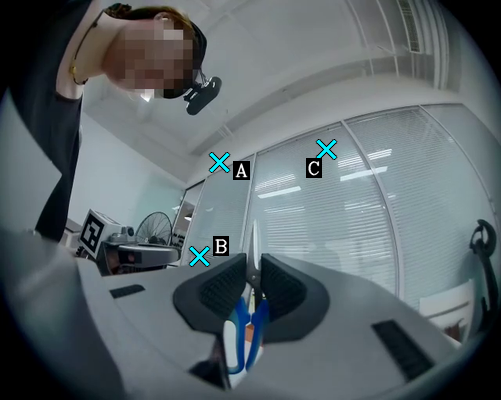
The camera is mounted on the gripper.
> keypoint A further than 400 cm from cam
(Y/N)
N
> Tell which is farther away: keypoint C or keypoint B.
keypoint B
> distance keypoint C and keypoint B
about 176.2 cm
